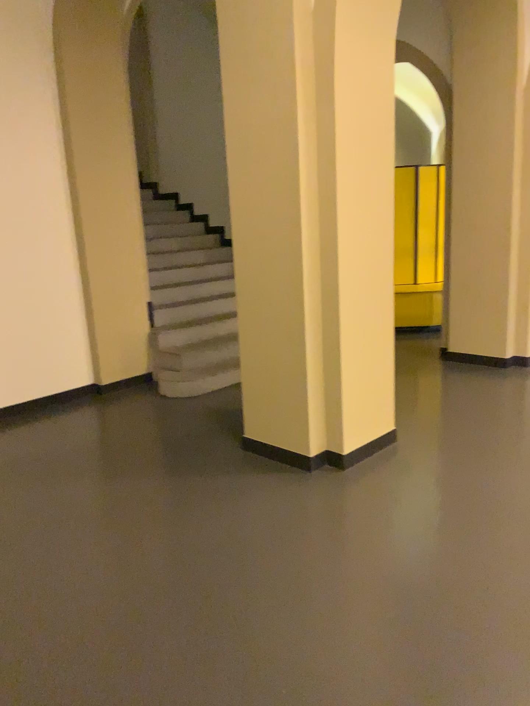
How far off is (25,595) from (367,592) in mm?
1334

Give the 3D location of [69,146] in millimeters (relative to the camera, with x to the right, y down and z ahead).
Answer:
(-1577, -1612, 4754)

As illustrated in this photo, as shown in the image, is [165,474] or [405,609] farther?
[165,474]

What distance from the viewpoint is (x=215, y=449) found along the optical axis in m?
3.71

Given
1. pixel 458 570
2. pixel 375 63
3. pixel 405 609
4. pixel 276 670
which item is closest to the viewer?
pixel 276 670

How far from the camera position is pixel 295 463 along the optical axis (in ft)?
11.2

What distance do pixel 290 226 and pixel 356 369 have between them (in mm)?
899

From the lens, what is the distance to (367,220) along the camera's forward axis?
3264mm

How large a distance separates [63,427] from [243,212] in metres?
2.12

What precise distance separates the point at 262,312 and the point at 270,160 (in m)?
0.82

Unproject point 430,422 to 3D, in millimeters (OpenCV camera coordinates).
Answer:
(1133, 522, 3992)

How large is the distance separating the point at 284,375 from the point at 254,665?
167 cm

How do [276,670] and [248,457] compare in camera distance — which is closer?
[276,670]

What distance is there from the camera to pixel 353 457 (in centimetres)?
343

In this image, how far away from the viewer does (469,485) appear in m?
3.05

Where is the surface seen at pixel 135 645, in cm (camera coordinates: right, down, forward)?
(-44, 102, 200)

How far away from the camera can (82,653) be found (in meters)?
1.98

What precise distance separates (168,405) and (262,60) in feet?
8.75

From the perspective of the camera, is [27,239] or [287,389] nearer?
[287,389]

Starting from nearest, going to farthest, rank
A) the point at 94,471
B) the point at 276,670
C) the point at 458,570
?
the point at 276,670 → the point at 458,570 → the point at 94,471

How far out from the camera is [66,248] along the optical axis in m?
4.83

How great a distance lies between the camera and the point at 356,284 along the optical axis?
10.8 ft

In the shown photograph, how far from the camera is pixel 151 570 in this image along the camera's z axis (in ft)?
7.96
